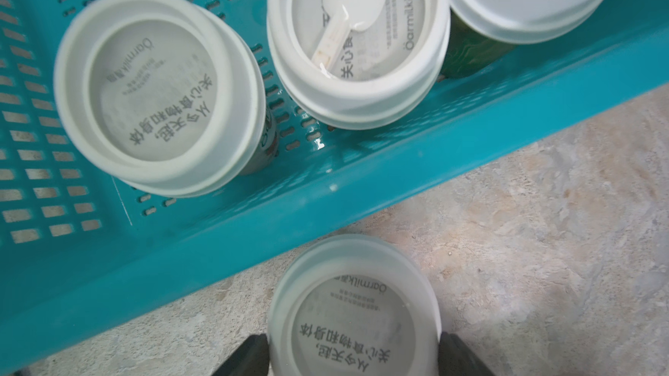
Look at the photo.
Turned upside down by a half turn, would the image show the yogurt cup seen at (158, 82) in its left half? -> no
Would nudging the camera leftward bring the yogurt cup closer to the middle of the view? -> yes
If you ran np.flipud on the photo, which side would the teal basket seen at (140, 234) appear on, right or left? -> left
